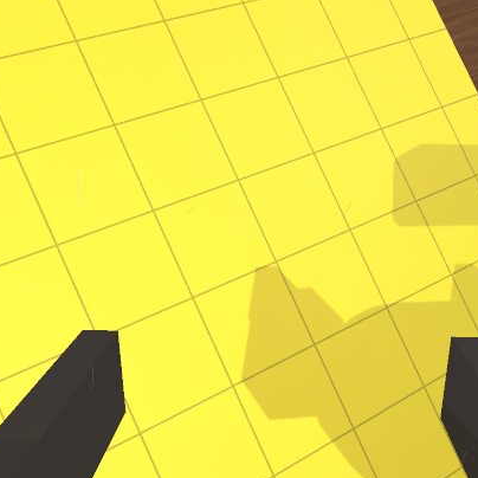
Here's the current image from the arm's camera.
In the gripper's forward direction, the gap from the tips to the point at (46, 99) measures 12.4 centimeters.
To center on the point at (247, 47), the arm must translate left.
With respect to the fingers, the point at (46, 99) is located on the left.
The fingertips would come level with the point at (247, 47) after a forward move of 16.5 centimeters.
